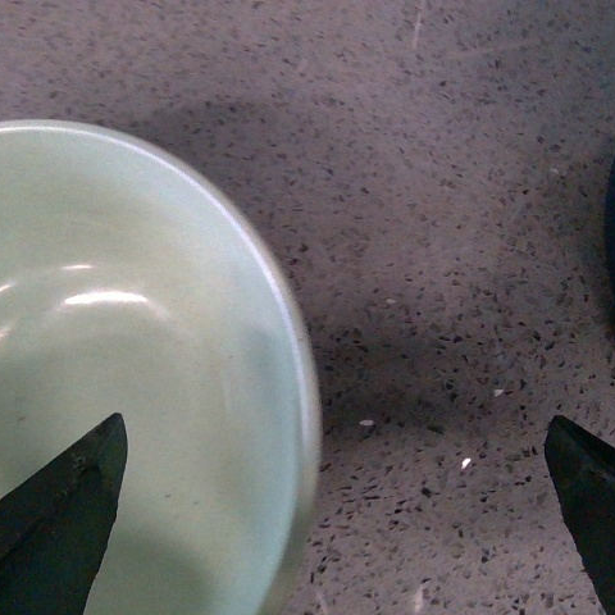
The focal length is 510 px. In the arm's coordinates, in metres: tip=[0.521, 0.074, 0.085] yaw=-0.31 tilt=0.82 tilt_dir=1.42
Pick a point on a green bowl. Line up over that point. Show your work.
Green bowl: pixel (67, 281)
Spot straight below the gripper: (322, 428)
Error right in the picture ≈ -0.073 m
Error up in the picture ≈ 0.042 m
Picture right, in the arm's axes = (cos(yaw), sin(yaw)) = (cos(-0.31), sin(-0.31)) = (0.952, -0.305)
Picture up, in the arm's axes = (-sin(yaw), cos(yaw)) = (0.305, 0.952)
Move = error right × picture right + error up × picture up = -0.073 × (0.952, -0.305) + 0.042 × (0.305, 0.952) = (-0.057, 0.062) m
Target = tip + move = (0.521, 0.074) + (-0.057, 0.062) = (0.464, 0.136) m
Length of the move = √((-0.057)² + 0.062²) = 0.084 m
Lined up already (within 0.02 m)? 0.084 ≥ 0.02, so no
